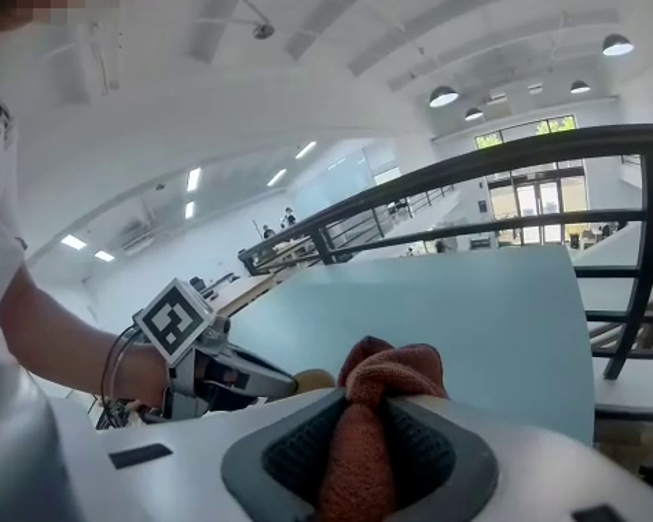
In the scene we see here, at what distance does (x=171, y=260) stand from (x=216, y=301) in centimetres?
566.9

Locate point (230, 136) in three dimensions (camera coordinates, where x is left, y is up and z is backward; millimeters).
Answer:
(1283, 1625, -2504)

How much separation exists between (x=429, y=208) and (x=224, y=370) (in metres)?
6.038

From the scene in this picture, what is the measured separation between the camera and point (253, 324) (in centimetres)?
81.3

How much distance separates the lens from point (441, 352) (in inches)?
10.80

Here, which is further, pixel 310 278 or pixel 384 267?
pixel 310 278

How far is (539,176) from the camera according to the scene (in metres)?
4.346

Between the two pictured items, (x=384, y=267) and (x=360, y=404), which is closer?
(x=360, y=404)

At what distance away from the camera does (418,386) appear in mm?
82

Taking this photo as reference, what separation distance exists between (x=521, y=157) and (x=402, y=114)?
581.6cm

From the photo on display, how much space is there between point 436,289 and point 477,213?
25.734 ft

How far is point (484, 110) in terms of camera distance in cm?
437.7

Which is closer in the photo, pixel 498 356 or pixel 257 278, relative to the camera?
pixel 498 356

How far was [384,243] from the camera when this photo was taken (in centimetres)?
90.6

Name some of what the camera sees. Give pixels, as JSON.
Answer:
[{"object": "cloth", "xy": [369, 454]}, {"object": "dark railing", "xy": [652, 216]}]

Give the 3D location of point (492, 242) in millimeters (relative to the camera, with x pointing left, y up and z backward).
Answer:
(-5683, 810, -5818)

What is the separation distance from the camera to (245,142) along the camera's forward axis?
8.600 feet

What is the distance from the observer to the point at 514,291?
293mm
